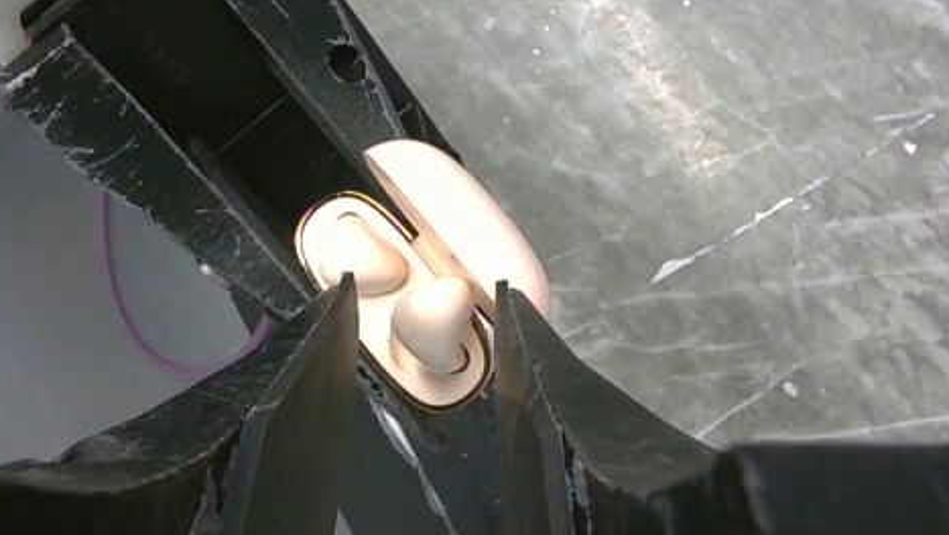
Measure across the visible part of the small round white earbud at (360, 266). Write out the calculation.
Physical size ≈ 1.7 cm
Edge pixels: (329, 239), (389, 291)
Size in the image = √((389 − 329)² + (291 − 239)²) = 79 px
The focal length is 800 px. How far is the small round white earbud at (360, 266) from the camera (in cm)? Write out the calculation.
Depth = focal length × physical size ÷ size in the image = 800 × 1.7 ÷ 79 = 17.2 cm
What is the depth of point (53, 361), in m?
0.518
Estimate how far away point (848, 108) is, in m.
0.430
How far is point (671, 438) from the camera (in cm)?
7.9
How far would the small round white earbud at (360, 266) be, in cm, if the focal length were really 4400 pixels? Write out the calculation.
Depth = focal length × physical size ÷ size in the image = 4400 × 1.7 ÷ 79 = 94.7 cm
